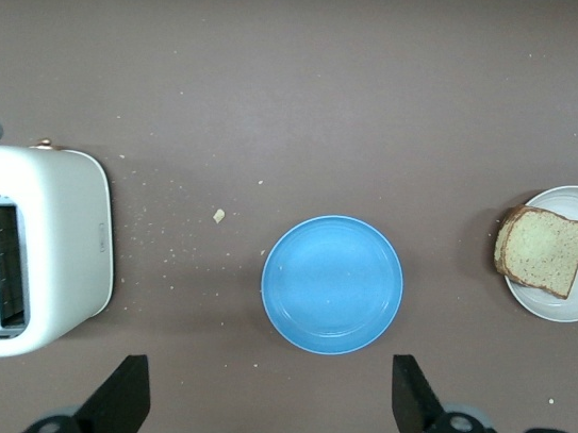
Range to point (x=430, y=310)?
Somewhere near 0.606 m.
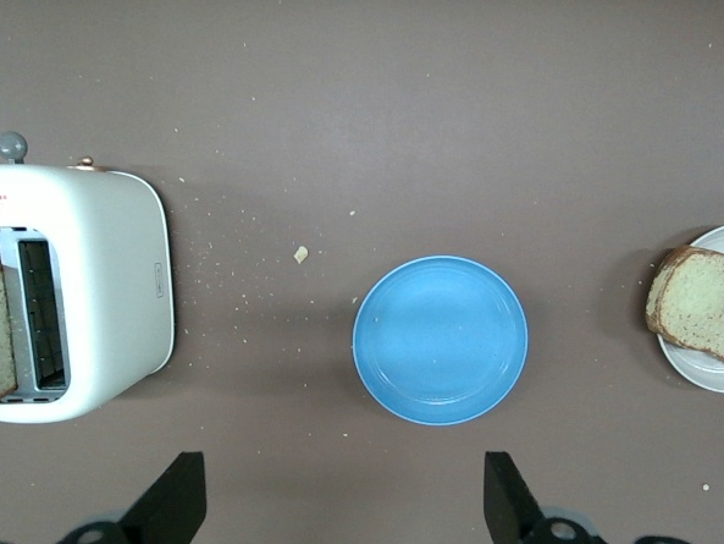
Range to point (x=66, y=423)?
Somewhere near 0.586 m.
